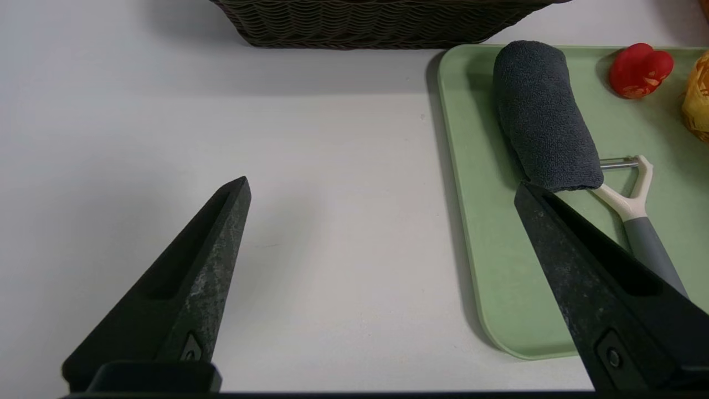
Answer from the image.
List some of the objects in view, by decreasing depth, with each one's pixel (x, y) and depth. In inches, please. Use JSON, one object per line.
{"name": "red object", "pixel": [638, 70], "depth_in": 12.5}
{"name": "dark brown wicker basket", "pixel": [335, 24], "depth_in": 11.2}
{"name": "white and gray peeler", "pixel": [646, 245], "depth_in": 10.9}
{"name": "dark gray cloth", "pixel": [537, 109], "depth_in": 10.8}
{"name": "green tray", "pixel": [518, 311], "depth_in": 10.5}

